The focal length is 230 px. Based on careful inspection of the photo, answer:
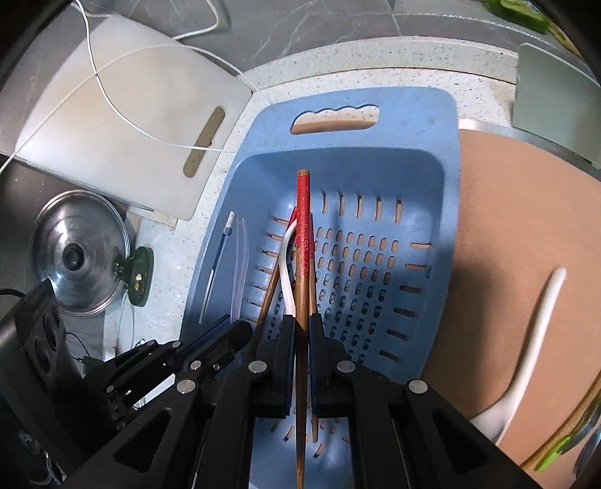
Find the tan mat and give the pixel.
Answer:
(507, 226)

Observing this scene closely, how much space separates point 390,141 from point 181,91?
350 mm

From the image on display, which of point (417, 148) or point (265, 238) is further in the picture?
point (265, 238)

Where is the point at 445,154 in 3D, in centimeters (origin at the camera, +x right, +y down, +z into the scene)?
(8.0, -5.9, 10.1)

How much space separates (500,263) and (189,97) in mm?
450

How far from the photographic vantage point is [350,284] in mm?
194

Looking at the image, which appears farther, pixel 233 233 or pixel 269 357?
pixel 233 233

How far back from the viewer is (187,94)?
0.273 m

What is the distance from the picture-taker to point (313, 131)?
6.20 inches

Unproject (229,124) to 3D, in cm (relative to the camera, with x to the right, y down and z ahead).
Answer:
(-12.9, -24.4, 34.8)

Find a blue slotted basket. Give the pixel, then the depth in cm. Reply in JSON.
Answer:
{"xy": [443, 181], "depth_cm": 10.2}

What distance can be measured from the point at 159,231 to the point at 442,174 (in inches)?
19.38

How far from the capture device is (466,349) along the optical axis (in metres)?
0.121

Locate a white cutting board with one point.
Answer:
[124,124]

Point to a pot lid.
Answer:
(79, 256)

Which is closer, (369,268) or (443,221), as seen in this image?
(443,221)

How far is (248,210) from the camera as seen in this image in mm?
211

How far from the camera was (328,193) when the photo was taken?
21.1cm

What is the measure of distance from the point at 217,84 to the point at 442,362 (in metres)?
0.485

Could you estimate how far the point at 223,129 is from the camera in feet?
1.131

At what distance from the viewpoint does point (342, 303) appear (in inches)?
7.67
